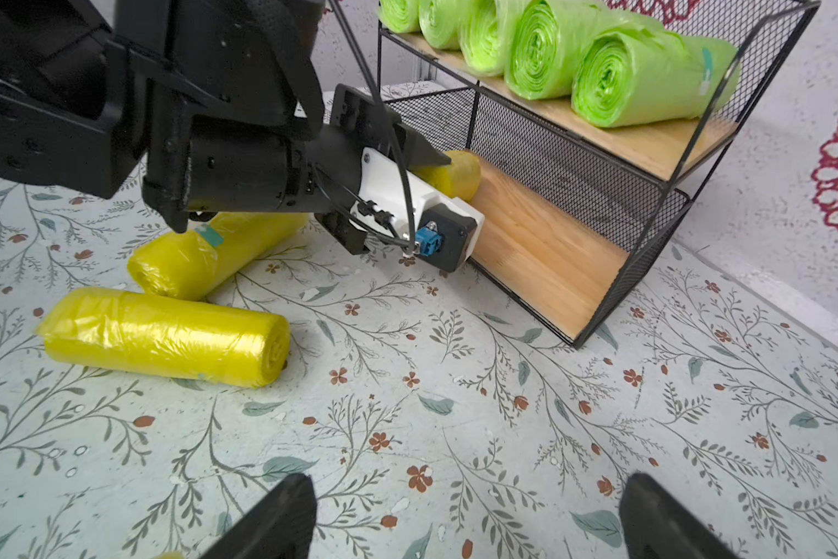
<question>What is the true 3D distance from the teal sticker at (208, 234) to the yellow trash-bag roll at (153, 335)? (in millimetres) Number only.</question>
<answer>88</answer>
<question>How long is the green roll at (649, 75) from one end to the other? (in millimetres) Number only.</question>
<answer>103</answer>
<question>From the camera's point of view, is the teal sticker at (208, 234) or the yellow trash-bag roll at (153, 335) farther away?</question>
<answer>teal sticker</answer>
